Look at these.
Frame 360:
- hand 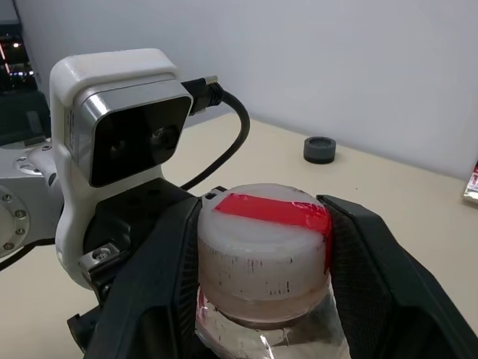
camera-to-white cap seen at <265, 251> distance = 8 cm
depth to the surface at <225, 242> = 8 cm
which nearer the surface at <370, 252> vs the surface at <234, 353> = the surface at <370, 252>
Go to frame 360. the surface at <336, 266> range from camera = 9 cm
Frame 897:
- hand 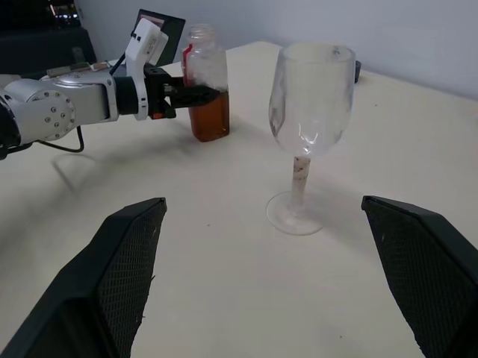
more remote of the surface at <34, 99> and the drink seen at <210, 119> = the drink seen at <210, 119>
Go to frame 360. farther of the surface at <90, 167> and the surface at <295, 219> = the surface at <90, 167>
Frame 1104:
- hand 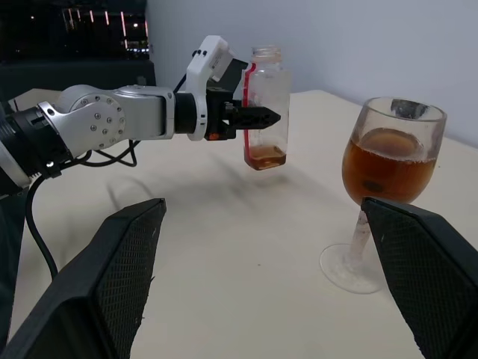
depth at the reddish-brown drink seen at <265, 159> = 40 cm
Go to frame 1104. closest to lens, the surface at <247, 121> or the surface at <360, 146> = the surface at <360, 146>
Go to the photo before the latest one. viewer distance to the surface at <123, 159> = 41 cm
